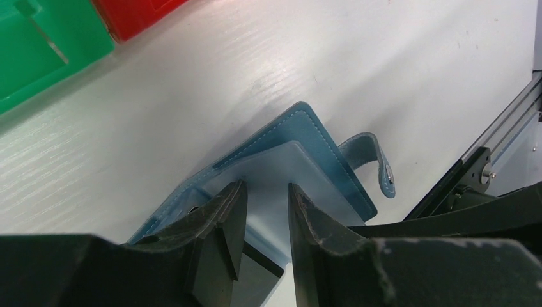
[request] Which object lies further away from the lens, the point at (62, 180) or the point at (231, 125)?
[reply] point at (231, 125)
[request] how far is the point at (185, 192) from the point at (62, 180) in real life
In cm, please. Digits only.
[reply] 5.4
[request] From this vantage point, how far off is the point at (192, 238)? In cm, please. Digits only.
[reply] 7.4
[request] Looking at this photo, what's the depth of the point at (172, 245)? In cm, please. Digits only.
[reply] 6.5
